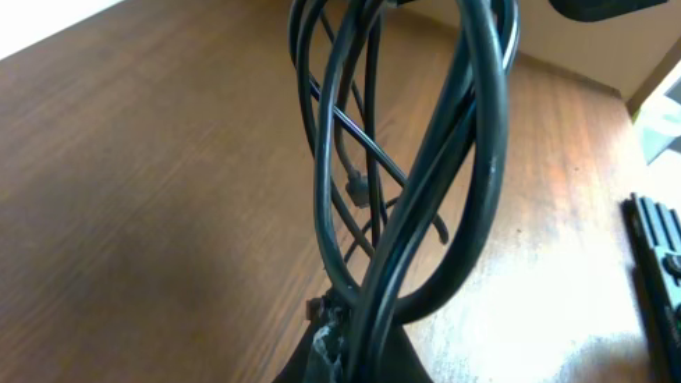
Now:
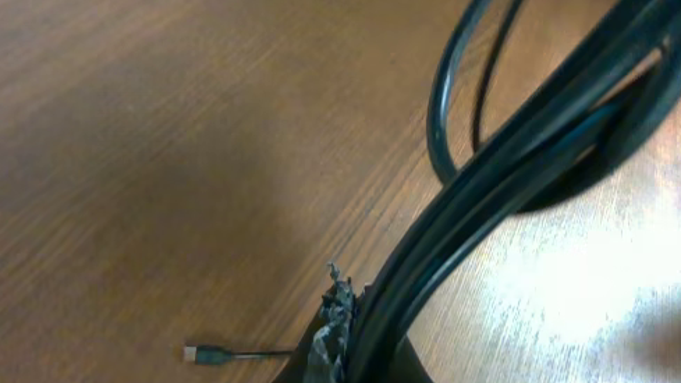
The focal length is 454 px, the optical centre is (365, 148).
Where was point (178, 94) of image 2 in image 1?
[85, 220]
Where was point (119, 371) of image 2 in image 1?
out of view
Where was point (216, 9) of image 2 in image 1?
[122, 126]
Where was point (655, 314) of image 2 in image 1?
[576, 360]
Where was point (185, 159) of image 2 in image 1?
[96, 289]
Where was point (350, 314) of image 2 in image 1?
on the gripper
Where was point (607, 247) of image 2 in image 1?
[525, 303]
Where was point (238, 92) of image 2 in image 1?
[150, 209]
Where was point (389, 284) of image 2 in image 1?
on the gripper
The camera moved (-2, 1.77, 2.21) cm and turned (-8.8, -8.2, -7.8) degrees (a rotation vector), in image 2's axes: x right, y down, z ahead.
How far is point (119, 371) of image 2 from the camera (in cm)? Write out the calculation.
In image 1: out of view, so can't triangulate
Depth: about 25.6 cm
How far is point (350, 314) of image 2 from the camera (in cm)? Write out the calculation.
In image 1: it moves with the camera, so can't triangulate
Depth: about 7.9 cm
